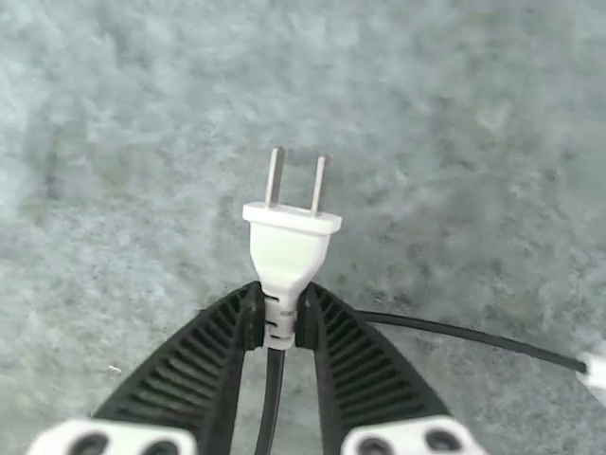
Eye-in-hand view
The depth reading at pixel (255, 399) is 15 cm.
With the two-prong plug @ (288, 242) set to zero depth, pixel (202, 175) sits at 3 cm.
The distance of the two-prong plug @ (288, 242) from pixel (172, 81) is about 7 cm.
